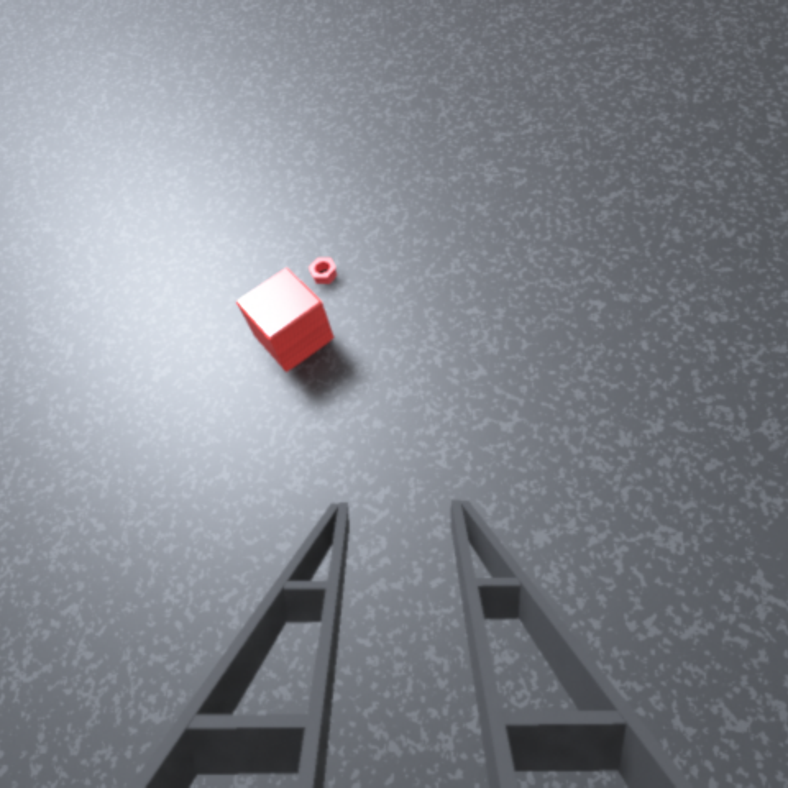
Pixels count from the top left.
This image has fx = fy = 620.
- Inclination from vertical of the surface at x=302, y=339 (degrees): 0
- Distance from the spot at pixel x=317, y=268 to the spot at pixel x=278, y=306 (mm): 42
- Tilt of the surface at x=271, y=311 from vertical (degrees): 90
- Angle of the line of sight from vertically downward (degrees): 31
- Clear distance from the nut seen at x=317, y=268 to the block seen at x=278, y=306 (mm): 11
